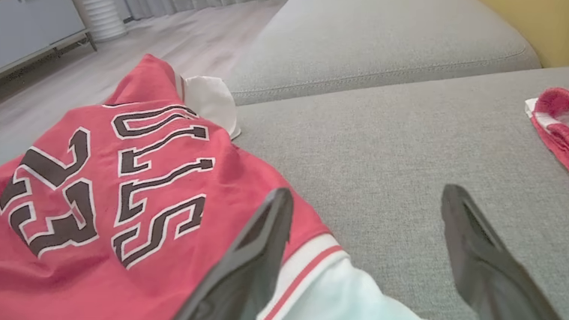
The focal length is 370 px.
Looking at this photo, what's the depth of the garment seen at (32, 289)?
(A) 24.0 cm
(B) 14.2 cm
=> (A)
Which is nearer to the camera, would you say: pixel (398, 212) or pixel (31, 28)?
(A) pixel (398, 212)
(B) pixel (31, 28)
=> (A)
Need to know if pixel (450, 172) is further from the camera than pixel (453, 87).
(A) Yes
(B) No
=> (B)
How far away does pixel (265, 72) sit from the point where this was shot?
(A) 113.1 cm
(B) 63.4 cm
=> (B)
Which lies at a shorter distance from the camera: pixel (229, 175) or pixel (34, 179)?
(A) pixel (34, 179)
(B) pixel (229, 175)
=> (B)
